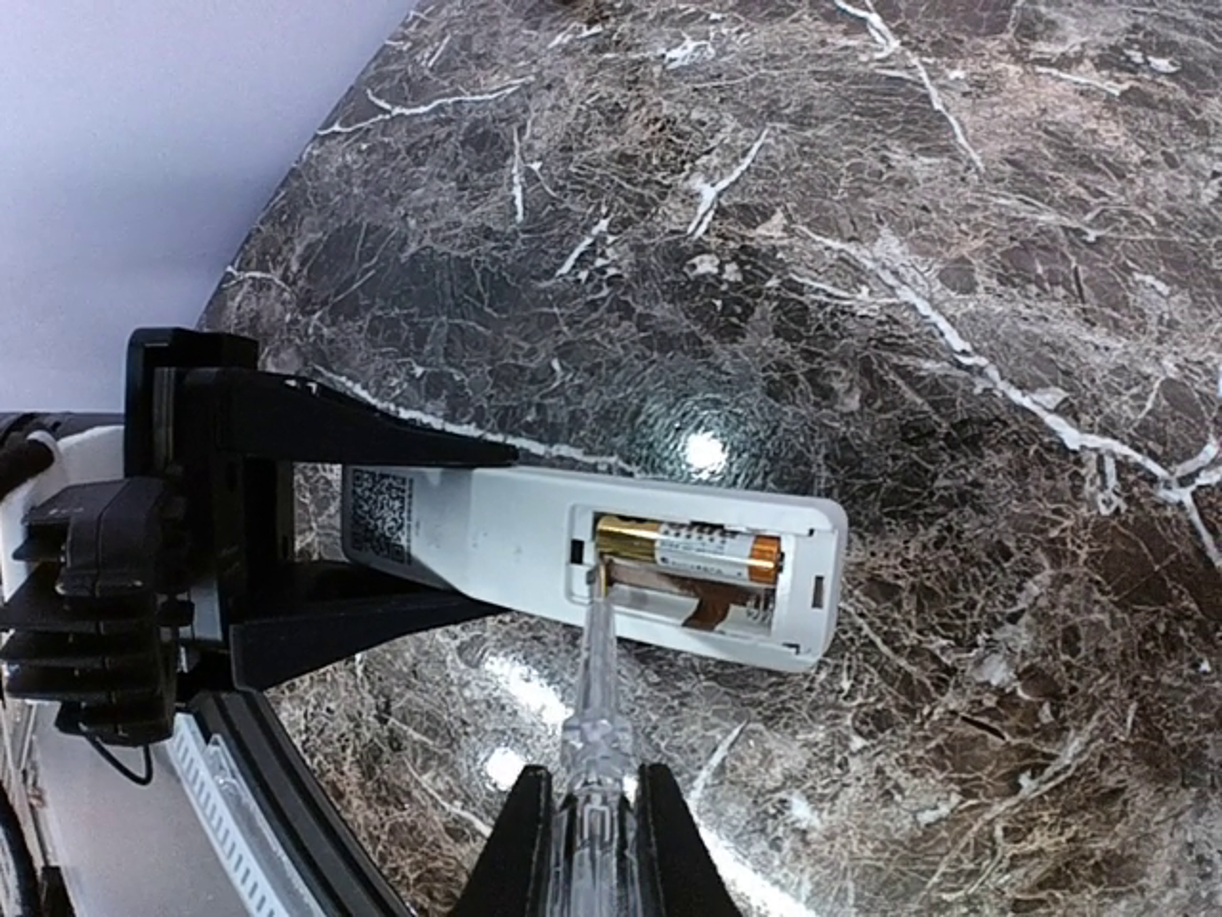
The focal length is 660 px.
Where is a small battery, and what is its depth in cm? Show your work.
Pixel: (694, 549)
Edges: (683, 572), (692, 523)
Span in pixels = sqrt((692 - 683)^2 + (572 - 523)^2) = 50 px
Real span: about 1.1 cm
Depth = focal length * real span / span in pixels = 660 * 1.1 / 50 = 14.5 cm
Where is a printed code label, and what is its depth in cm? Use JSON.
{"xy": [379, 514], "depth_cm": 18.5}
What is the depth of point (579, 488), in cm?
15.2
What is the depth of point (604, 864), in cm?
6.6
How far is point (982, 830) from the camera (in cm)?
16.3
